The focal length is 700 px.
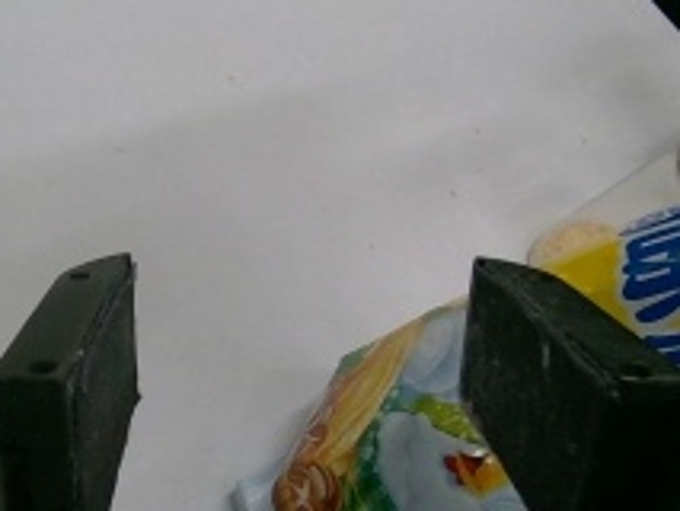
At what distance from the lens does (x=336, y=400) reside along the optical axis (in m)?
0.179

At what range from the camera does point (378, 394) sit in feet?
0.544

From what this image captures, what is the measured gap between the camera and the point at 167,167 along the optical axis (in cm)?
24.3

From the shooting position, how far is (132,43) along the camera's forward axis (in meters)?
0.266

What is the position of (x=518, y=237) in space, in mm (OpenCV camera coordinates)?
(81, -7, 339)

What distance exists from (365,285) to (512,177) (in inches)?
5.12

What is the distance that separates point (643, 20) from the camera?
0.567 metres

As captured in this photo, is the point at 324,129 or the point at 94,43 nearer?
the point at 94,43

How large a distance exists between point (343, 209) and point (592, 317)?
0.199 m

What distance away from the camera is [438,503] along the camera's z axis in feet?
0.460

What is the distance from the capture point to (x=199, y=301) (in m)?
0.222

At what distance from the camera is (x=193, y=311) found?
0.718 ft

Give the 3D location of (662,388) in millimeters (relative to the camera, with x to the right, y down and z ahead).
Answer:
(32, 13, 74)

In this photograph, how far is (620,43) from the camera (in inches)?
20.58

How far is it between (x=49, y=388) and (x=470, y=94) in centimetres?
34.4

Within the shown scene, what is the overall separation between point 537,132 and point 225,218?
0.714 ft

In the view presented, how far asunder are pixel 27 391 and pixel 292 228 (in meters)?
0.197

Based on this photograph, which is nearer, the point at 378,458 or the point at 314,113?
the point at 378,458

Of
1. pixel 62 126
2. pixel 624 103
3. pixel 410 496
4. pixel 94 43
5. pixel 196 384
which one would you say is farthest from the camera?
pixel 624 103

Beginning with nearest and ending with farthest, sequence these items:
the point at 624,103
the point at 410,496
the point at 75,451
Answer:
the point at 75,451
the point at 410,496
the point at 624,103

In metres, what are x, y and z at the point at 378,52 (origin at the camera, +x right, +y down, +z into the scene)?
(0.017, -0.099, 0.355)

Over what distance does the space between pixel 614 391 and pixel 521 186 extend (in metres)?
0.300
